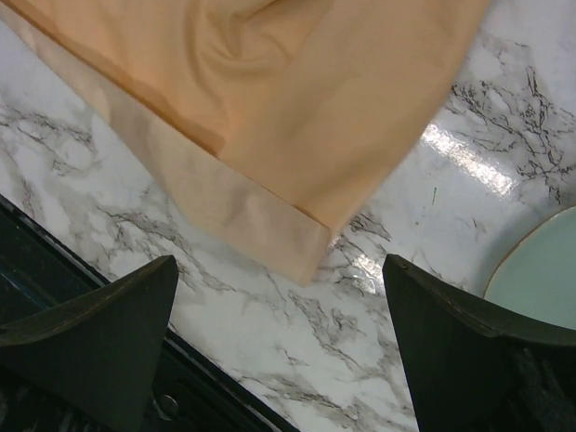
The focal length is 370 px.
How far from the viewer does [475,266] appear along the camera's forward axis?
0.282 meters

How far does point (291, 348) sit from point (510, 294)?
0.620 feet

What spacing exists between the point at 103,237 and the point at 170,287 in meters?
0.260

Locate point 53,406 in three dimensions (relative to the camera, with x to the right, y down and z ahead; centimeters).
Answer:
(-4.8, 3.9, 7.4)

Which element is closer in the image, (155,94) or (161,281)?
(161,281)

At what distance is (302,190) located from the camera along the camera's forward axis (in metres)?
0.304

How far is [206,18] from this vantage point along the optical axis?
11.50 inches

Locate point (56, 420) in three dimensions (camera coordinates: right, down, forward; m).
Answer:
(-0.048, 0.042, 0.075)

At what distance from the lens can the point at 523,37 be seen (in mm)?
243

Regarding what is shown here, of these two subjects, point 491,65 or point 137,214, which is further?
point 137,214

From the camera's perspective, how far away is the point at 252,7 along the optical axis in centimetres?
28.1

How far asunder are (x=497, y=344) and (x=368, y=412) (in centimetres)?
31.2

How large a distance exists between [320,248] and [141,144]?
18.5 centimetres

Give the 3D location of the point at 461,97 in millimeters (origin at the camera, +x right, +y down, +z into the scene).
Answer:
(125, -86, 260)

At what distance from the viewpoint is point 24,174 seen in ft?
1.218

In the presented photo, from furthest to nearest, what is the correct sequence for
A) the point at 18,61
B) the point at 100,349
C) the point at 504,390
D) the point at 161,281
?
the point at 18,61 → the point at 161,281 → the point at 100,349 → the point at 504,390

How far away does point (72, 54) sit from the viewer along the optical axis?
0.328 m

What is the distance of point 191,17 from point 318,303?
0.262 meters

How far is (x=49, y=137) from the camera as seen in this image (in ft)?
1.162

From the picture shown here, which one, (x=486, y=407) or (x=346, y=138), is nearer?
(x=486, y=407)

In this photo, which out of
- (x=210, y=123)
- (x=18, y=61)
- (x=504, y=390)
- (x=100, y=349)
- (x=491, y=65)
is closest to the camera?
(x=504, y=390)

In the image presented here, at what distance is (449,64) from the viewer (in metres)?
0.257

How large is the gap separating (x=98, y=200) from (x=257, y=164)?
16.9cm
